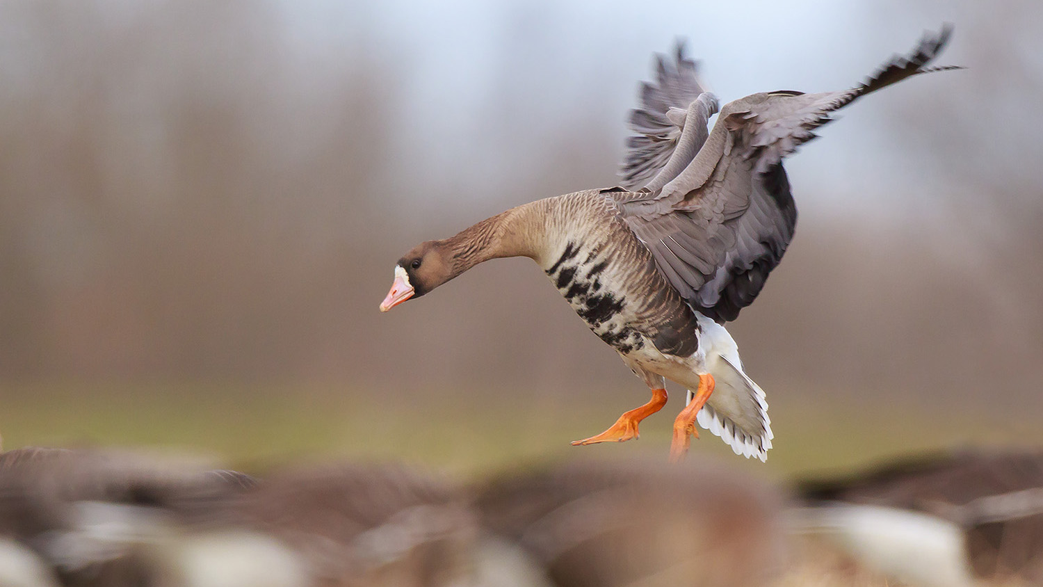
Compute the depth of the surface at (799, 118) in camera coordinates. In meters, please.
about 1.210 meters
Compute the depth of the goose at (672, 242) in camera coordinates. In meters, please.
about 1.301 meters
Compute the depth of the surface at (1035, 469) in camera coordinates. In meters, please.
about 1.207 meters
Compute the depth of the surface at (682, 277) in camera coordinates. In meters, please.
about 1.296 meters
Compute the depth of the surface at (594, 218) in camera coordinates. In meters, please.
about 1.307 meters
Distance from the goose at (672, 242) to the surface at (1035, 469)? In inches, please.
about 20.4 inches
